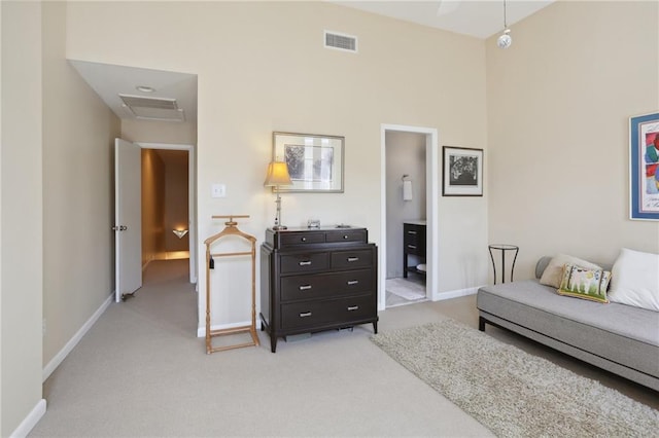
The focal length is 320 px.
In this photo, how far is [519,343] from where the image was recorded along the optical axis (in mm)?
2891

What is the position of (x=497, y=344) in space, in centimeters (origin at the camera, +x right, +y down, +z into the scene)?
(146, 110, 279)

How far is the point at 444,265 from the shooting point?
422cm

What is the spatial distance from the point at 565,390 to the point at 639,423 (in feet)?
1.22

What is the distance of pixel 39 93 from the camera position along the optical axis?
1.89 metres

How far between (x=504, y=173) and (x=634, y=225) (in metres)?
1.53

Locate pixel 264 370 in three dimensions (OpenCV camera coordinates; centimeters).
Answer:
(-50, 115, 243)

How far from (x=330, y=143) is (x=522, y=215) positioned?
2.56m

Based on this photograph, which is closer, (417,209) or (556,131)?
(556,131)

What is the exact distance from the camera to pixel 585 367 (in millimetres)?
2473

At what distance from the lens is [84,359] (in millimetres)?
2590

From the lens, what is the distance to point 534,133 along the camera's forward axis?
379cm

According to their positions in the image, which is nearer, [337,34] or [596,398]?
[596,398]

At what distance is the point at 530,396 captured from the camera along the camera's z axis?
2041 mm

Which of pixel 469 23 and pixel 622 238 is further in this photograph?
pixel 469 23

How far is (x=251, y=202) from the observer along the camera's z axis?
322 centimetres

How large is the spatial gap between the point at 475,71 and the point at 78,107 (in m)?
4.65

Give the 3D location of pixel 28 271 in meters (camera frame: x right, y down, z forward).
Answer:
(-1.68, 0.30, 1.79)

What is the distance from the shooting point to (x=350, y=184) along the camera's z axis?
361 cm

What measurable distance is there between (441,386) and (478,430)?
0.41 metres

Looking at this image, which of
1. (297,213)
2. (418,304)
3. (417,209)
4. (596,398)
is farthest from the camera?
(417,209)

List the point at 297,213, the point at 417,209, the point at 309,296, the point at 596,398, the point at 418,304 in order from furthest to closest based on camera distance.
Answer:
the point at 417,209, the point at 418,304, the point at 297,213, the point at 309,296, the point at 596,398

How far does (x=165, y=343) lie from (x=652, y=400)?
3631 mm
